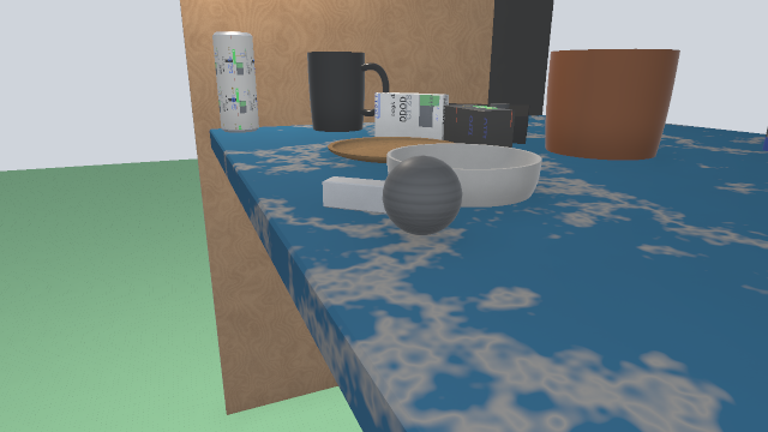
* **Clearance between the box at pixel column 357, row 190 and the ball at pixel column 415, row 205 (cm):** 1.5
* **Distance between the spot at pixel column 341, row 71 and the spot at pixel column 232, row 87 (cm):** 15.1
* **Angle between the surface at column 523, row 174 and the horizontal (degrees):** 88
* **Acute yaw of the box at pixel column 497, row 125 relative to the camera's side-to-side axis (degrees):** 70
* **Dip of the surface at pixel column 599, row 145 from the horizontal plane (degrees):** 84
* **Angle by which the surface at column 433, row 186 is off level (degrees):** 64
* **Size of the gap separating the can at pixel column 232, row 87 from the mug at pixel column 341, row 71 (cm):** 7.5
